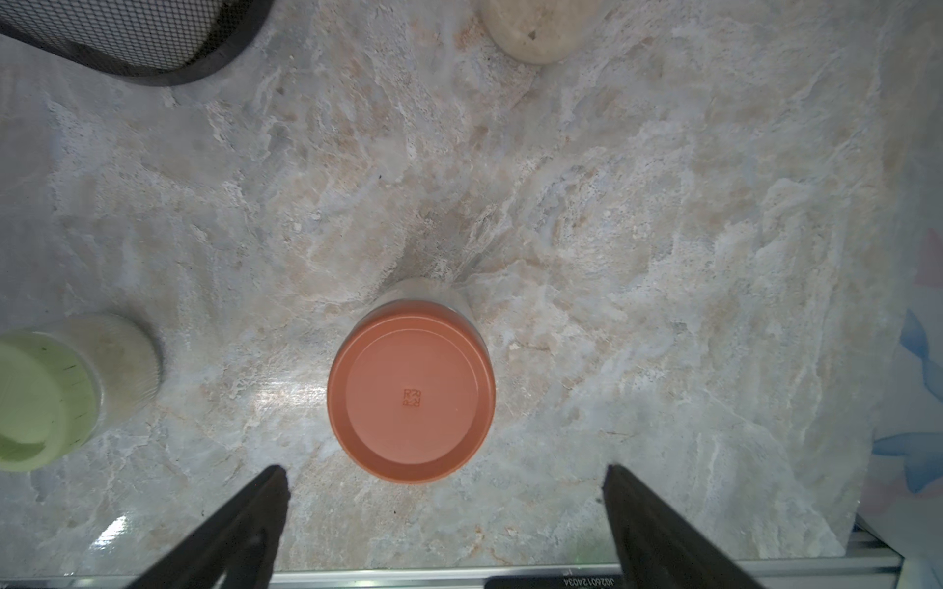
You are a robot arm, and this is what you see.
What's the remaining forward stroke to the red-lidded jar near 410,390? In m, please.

0.053m.

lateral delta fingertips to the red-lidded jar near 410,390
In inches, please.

0.8in to the left.

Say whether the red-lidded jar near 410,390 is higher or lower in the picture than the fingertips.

Higher.

